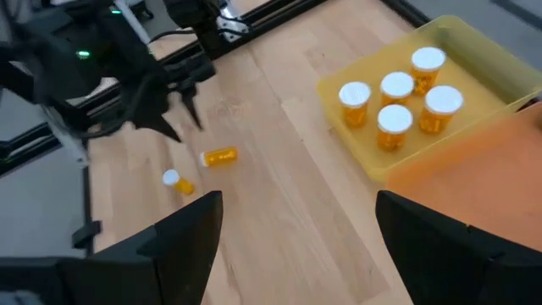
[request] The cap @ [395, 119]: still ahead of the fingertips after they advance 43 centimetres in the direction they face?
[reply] no
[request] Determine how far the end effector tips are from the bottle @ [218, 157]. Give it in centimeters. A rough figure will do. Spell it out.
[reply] thirty-nine centimetres
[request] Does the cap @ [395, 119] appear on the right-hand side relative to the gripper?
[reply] yes
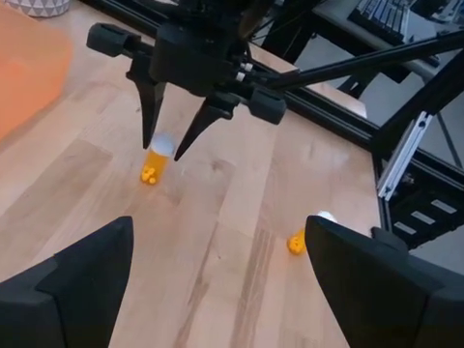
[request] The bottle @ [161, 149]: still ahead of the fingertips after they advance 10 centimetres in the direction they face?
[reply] yes
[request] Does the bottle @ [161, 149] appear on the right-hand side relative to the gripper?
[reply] no
